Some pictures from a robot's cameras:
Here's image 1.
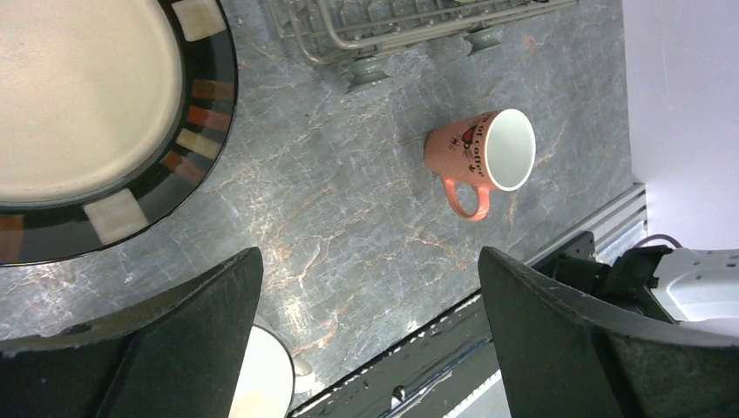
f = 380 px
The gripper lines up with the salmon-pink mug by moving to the right.
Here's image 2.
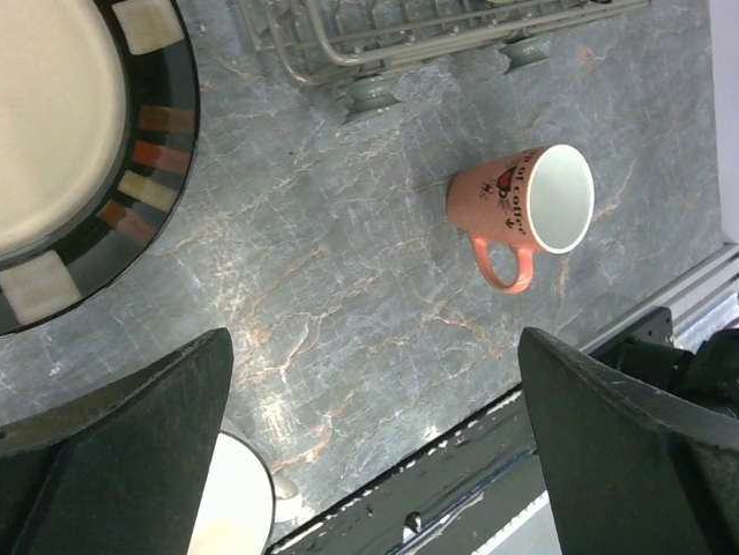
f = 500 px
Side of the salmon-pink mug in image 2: right.
